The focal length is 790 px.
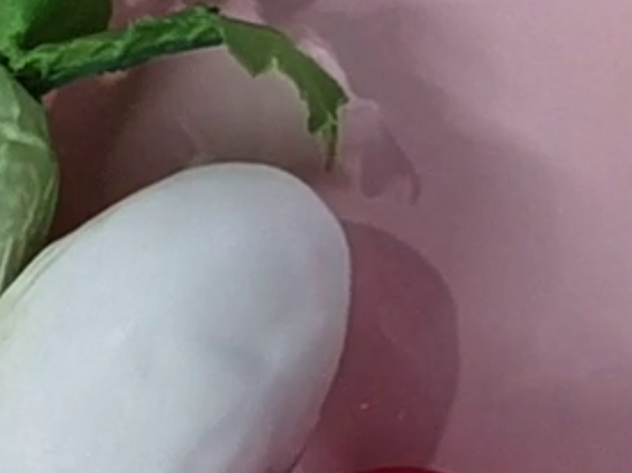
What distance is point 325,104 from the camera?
124 millimetres

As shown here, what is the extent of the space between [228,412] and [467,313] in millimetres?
54

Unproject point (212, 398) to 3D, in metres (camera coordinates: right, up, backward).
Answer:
(-0.013, -0.020, -0.098)

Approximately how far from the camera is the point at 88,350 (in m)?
0.100

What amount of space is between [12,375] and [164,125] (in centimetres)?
6.0

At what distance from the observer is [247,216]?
0.347 ft

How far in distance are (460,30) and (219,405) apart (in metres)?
0.078

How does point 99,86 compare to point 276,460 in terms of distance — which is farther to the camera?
point 99,86

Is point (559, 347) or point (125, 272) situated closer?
point (125, 272)

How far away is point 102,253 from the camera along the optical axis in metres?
0.105

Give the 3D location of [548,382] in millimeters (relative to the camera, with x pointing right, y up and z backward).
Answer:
(41, -26, -135)

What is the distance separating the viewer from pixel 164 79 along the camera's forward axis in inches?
5.75

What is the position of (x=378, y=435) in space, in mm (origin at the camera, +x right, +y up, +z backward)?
(11, -36, -141)

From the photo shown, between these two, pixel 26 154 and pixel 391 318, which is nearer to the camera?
pixel 26 154

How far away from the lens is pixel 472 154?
13.6 cm

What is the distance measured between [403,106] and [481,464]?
0.066 metres

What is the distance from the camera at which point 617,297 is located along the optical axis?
0.432 ft

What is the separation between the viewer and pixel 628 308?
0.431 feet

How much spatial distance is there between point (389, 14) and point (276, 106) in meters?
0.026

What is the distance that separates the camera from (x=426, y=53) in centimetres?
13.7
